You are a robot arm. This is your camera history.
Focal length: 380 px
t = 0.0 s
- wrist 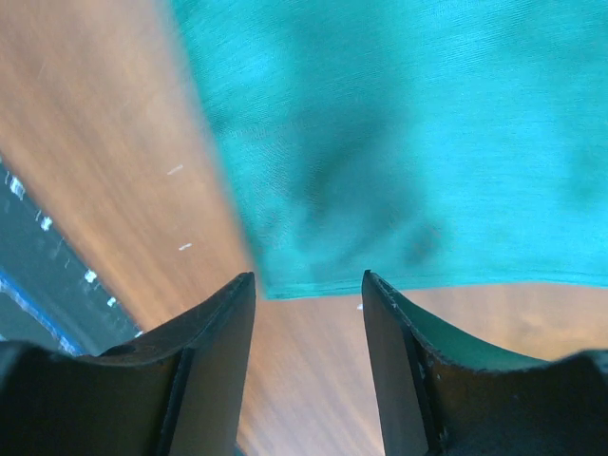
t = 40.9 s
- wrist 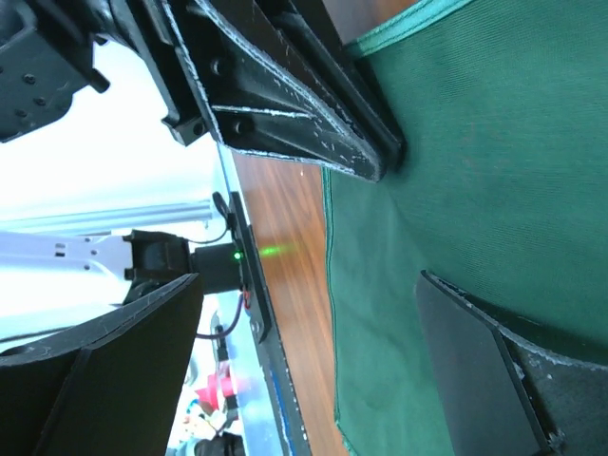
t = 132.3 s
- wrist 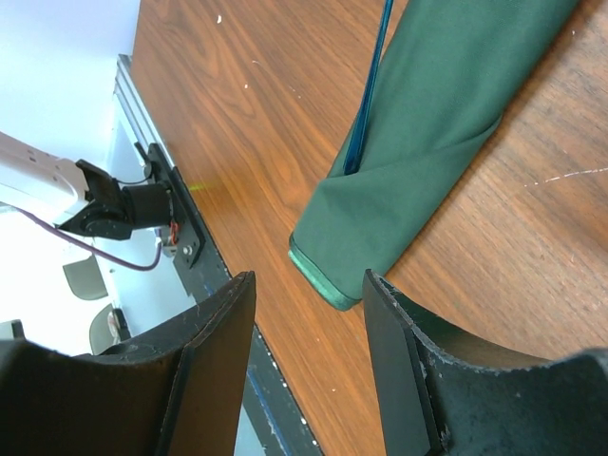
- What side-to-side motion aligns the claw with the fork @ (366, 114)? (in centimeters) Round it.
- Right: 4cm
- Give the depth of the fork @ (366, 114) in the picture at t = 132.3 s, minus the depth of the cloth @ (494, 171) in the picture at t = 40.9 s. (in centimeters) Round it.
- 14cm
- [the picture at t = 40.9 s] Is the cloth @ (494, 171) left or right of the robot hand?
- Right
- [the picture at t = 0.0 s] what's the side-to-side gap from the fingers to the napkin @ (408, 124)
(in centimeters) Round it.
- Right: 4cm
